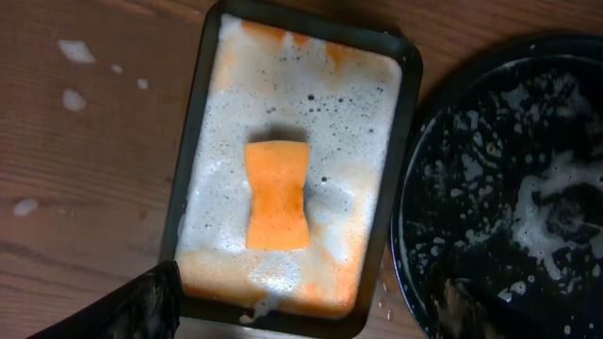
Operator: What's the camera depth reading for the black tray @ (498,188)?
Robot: roughly 0.307 m
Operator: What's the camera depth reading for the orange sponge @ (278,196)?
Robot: roughly 0.266 m
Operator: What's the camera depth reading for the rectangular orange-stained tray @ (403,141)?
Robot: roughly 0.291 m
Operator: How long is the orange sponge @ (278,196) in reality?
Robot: roughly 0.096 m
